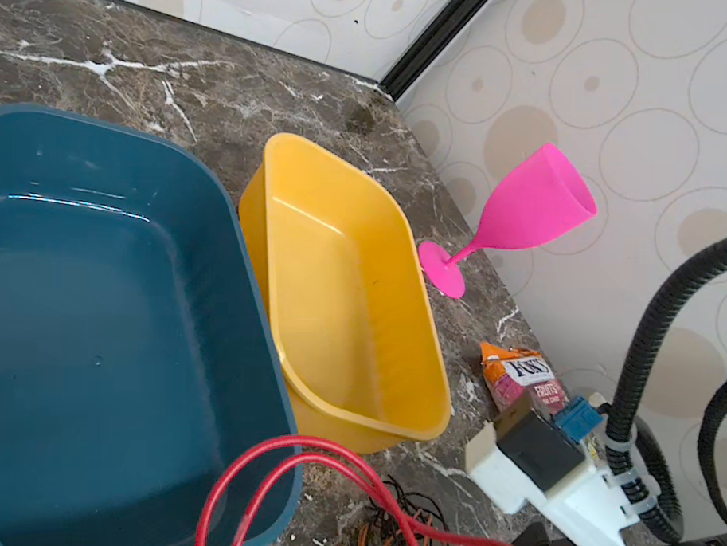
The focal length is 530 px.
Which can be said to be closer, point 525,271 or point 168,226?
point 168,226

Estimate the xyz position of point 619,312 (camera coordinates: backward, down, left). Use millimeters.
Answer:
(-741, 48, -318)

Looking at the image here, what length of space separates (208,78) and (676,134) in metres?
0.548

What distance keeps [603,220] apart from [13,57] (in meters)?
0.684

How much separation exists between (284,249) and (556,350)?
0.474 meters

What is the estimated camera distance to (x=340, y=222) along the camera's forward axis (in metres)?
0.525

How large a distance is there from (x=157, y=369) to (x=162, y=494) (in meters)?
0.071

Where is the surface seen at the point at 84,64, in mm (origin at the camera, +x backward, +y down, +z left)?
(-421, -164, 235)

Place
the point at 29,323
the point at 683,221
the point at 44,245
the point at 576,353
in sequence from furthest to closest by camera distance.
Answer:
the point at 576,353
the point at 683,221
the point at 44,245
the point at 29,323

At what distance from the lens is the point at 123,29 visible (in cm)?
48.0

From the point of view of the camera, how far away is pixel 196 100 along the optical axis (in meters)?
0.501

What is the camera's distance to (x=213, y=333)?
13.46 inches

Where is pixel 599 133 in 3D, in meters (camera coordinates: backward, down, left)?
(-0.744, -0.166, -0.294)

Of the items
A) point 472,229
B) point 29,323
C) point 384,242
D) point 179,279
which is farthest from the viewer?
point 472,229

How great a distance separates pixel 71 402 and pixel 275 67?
47.2 cm

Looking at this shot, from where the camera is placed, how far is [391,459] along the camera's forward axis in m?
0.430

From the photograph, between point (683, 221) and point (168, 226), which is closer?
point (168, 226)

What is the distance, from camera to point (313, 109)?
0.647m

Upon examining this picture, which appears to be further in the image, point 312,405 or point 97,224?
point 97,224

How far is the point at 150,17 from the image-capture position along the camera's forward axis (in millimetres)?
519

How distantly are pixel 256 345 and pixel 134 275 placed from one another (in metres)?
0.102

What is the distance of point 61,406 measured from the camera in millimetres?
269

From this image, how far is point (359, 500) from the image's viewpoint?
385mm
